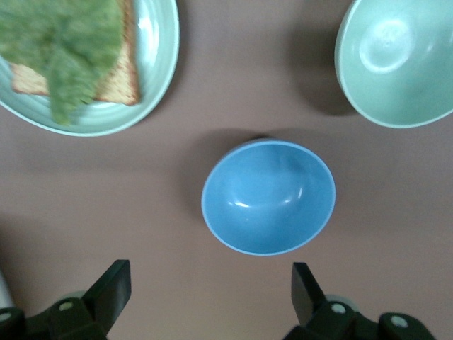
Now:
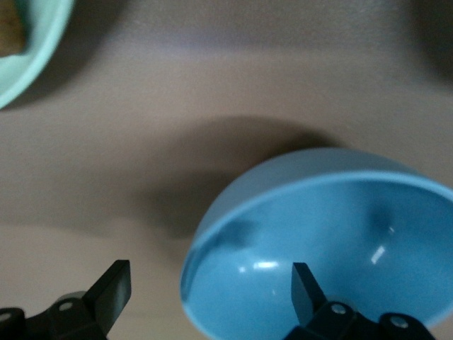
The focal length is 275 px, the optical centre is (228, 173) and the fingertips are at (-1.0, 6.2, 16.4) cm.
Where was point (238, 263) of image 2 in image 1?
[227, 199]
